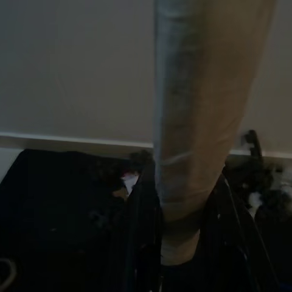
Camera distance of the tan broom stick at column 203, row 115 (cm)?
5.6 cm.

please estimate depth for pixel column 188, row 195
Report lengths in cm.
6.8 cm.

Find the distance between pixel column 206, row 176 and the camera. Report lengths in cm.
6.5 cm.

